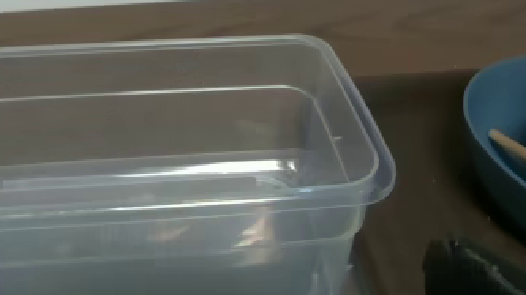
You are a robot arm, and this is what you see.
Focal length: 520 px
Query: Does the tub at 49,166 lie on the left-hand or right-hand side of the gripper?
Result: left
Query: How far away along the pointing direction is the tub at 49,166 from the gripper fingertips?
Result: around 0.215m
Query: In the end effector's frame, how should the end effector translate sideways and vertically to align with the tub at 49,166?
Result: left 0.107m / down 0.133m
